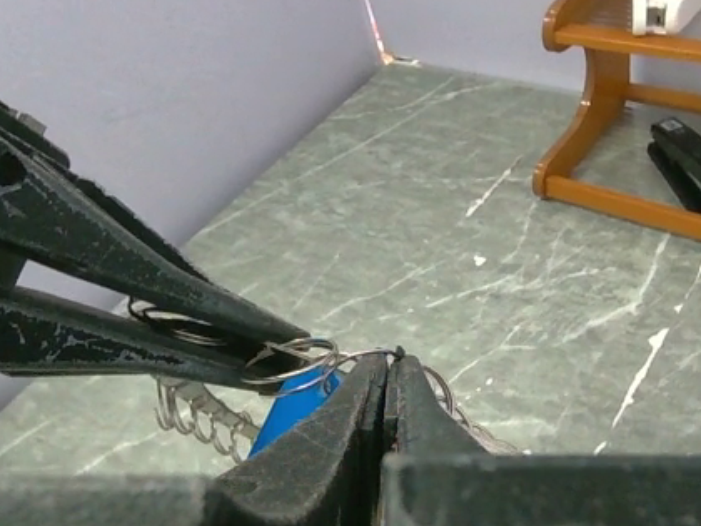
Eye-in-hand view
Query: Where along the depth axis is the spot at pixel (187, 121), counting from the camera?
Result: 76.1 centimetres
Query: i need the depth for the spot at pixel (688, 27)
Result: 50.1 centimetres
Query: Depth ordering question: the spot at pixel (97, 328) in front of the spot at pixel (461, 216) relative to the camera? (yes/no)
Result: yes
